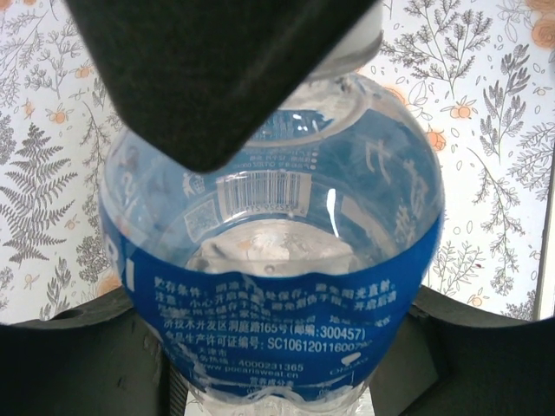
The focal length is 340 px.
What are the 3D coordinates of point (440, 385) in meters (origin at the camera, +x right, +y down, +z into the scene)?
(0.031, 0.033, 0.064)

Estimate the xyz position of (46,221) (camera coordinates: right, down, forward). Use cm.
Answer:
(-24.9, 1.4, 36.8)

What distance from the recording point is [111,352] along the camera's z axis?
69mm

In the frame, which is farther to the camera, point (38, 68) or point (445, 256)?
point (38, 68)

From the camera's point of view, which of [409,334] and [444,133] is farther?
[444,133]

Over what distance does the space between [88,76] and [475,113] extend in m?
0.41

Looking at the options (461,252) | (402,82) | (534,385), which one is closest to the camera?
(534,385)

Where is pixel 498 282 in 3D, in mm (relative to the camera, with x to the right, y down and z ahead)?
(193, 63, 289)

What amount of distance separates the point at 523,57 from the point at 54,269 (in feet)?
1.67

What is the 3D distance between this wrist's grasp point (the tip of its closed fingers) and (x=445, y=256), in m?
0.21

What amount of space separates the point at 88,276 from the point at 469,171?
38.8 cm

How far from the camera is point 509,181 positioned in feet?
0.98

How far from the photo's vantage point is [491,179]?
0.986 feet

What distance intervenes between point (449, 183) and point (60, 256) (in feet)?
1.31

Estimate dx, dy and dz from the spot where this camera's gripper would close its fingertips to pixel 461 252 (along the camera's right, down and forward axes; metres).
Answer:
(0.164, 0.020, 0.148)

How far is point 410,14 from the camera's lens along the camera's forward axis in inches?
13.08

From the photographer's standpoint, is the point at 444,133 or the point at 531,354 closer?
the point at 531,354

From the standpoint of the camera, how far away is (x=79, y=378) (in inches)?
2.40

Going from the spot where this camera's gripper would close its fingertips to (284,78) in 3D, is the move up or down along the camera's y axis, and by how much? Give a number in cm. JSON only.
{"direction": "up", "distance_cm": 3.3}

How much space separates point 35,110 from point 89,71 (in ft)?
0.26

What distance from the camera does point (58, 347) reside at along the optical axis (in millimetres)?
53

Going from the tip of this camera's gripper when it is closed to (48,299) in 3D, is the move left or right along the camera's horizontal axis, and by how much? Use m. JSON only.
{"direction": "left", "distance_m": 0.239}

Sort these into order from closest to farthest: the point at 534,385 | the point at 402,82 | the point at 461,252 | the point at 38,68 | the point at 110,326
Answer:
the point at 534,385, the point at 110,326, the point at 461,252, the point at 402,82, the point at 38,68

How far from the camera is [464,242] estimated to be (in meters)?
0.30

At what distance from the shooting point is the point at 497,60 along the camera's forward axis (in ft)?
1.03

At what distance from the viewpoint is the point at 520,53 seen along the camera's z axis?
1.020 feet
